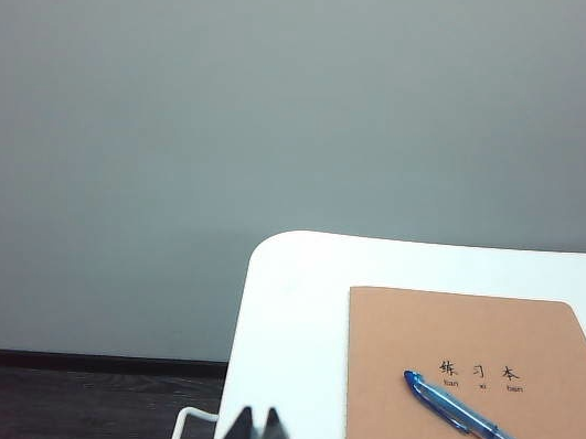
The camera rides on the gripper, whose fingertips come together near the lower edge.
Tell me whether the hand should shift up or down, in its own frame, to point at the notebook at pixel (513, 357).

down

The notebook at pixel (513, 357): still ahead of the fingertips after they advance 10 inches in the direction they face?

no

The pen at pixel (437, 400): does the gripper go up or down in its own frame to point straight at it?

down

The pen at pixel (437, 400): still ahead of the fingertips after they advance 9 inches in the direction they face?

no

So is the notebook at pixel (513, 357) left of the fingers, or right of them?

right

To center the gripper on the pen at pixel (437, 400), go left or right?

right

